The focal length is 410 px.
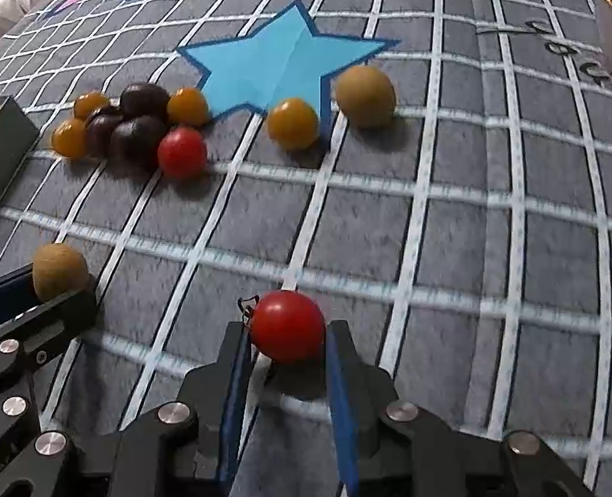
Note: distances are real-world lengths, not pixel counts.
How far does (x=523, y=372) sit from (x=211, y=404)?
0.094 meters

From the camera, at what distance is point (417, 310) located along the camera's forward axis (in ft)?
0.424

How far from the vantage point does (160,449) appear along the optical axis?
0.222ft

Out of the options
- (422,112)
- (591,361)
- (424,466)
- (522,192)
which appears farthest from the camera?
(422,112)

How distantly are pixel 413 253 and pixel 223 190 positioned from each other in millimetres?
81

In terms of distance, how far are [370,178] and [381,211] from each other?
1.6 centimetres

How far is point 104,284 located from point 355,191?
0.355ft

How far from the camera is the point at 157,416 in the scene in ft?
0.252

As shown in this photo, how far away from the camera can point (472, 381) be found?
115 millimetres

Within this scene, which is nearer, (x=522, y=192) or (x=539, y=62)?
(x=522, y=192)

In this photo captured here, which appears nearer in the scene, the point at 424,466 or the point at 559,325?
the point at 424,466

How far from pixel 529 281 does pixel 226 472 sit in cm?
11.3

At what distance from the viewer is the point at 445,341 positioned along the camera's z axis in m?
0.123

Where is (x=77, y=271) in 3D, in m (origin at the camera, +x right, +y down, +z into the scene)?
(-0.089, 0.010, 0.142)

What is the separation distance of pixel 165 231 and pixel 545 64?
20.7cm

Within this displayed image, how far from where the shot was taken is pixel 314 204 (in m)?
0.156

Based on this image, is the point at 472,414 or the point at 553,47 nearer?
the point at 472,414

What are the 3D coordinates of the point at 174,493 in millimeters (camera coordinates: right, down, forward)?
(-24, 46, 64)

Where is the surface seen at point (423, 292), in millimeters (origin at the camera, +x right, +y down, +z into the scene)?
(39, 15, 132)

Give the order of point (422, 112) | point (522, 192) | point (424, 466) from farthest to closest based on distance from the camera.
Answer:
point (422, 112) > point (522, 192) > point (424, 466)

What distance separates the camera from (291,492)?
0.108m

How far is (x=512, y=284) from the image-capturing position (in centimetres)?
12.7

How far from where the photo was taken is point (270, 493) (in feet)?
0.357
